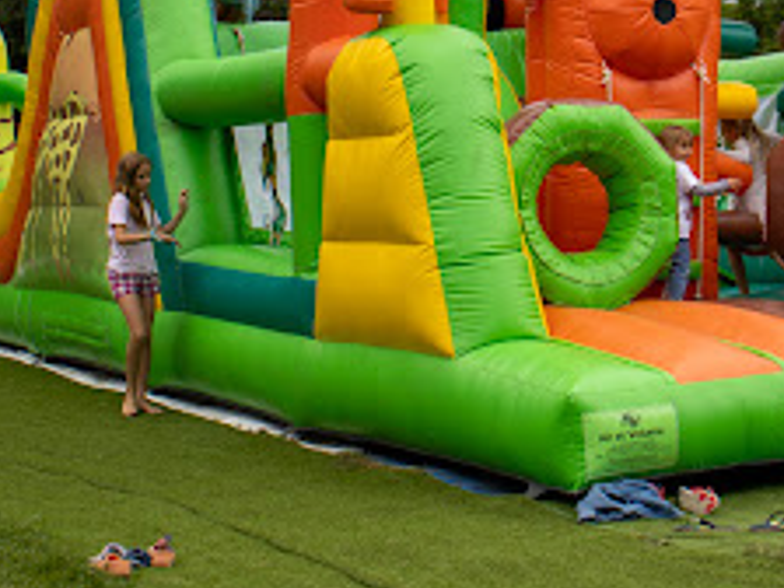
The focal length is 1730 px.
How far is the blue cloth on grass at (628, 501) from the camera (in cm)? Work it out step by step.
Edge pixels: (575, 512), (677, 507)
Real size ~ 31.8 cm
Size in the image = sqrt((677 - 575)**2 + (512 - 507)**2) = 102 px
Depth = focal length * real size / size in the image = 1730 * 31.8 / 102 = 539.4 cm
